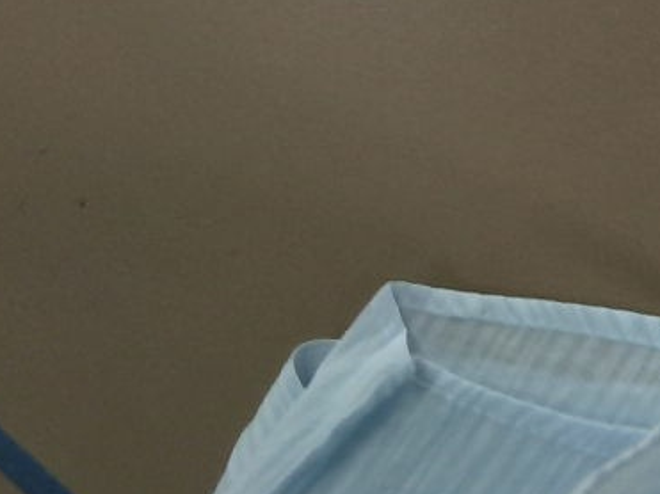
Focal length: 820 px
The range from the camera to the surface at (312, 189) is 23 centimeters.
The surface at (219, 43) and the surface at (534, 326) sit about 12 centimeters from each other.
Between the surface at (509, 87) and the surface at (25, 347), the one closer to the camera is the surface at (509, 87).
The surface at (507, 47) sits 21 centimeters from the camera.
The surface at (312, 189) lies at a distance from the surface at (296, 430) of about 6 centimeters.
The distance from the camera to the surface at (534, 326) is 21 centimeters.
